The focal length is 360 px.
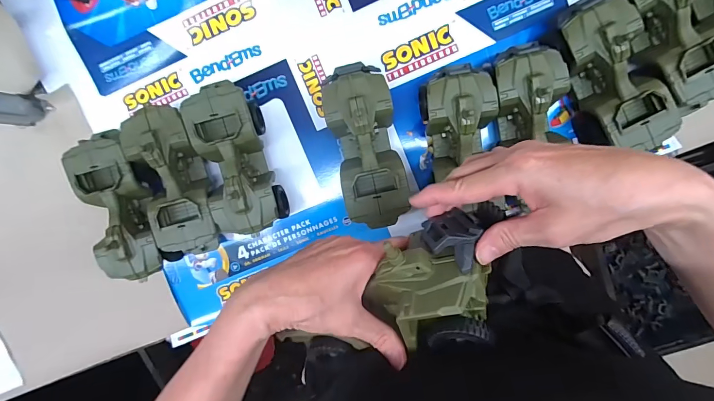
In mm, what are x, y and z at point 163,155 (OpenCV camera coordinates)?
(-228, -54, 427)

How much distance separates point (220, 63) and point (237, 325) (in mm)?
367

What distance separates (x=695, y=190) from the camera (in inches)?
7.52

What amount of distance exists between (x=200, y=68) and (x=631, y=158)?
47.9 cm

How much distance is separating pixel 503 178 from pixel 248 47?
0.391 m

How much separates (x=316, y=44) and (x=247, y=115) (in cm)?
13.6

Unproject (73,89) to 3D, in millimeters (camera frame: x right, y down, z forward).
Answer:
(-381, -150, 488)

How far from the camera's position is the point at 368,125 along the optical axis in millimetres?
414

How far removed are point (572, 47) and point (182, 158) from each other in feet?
1.561

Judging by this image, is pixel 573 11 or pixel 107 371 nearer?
pixel 573 11

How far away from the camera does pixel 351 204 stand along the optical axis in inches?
17.07

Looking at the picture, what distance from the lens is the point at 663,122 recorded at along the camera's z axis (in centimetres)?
40.6

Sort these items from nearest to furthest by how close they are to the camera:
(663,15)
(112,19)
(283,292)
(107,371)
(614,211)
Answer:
(614,211) < (283,292) < (663,15) < (112,19) < (107,371)

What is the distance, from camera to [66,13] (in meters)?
0.471

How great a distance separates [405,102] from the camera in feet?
1.557

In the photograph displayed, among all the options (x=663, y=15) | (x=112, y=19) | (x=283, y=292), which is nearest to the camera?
(x=283, y=292)

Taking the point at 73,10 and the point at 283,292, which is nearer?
the point at 283,292

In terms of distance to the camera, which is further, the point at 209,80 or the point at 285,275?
the point at 209,80

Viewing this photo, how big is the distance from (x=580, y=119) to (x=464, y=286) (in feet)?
1.129

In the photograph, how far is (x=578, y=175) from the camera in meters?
0.199

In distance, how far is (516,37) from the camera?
0.456 m

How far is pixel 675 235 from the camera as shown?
0.702ft

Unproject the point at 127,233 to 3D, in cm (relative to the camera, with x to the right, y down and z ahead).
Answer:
(-28.0, 4.1, 44.2)
